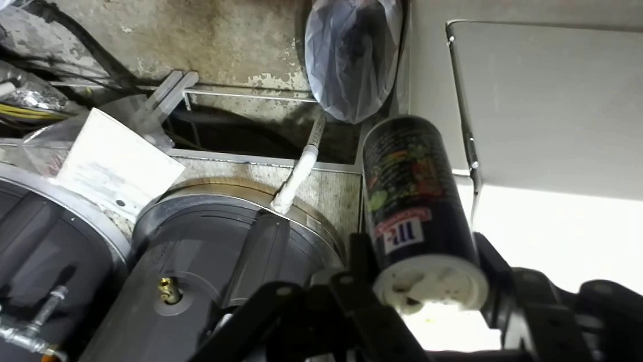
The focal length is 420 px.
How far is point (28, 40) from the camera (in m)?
1.206
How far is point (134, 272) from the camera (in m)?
0.944
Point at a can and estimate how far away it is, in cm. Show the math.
Location: (419, 230)
Endpoints: (366, 221), (462, 210)
Size in pixels = sqrt((462 - 366)^2 + (221 - 210)^2) = 97 px
True size ≈ 3.6 cm
Distance from the camera = focal length * true size / size in pixels = 420 * 3.6 / 97 = 15.6 cm
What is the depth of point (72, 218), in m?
1.041
